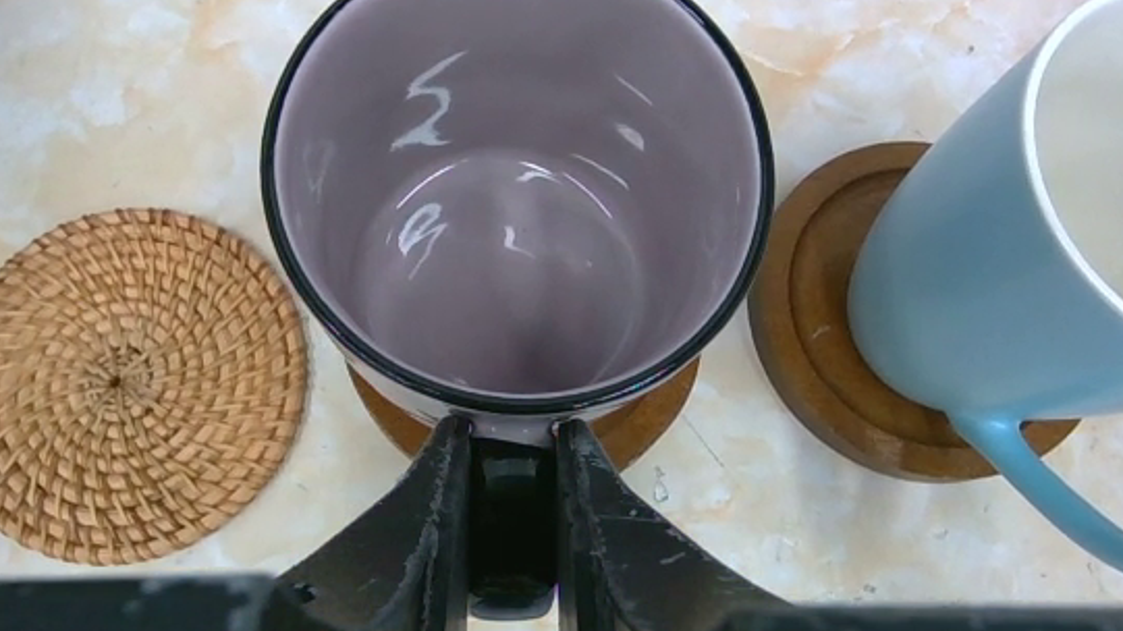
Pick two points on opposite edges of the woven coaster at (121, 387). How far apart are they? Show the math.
Real size ~ 10.5 cm
Edges: (2, 528), (244, 246)
Apparent size = sqrt((244 - 2)**2 + (528 - 246)**2) = 372 px
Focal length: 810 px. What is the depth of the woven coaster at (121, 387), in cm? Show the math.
Distance = focal length * real size / apparent size = 810 * 10.5 / 372 = 22.9 cm
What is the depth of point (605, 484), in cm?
10.8
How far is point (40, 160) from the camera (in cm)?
26.0
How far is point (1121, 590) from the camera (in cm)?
23.8
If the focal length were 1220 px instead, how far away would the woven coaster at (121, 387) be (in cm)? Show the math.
Distance = focal length * real size / apparent size = 1220 * 10.5 / 372 = 34.4 cm
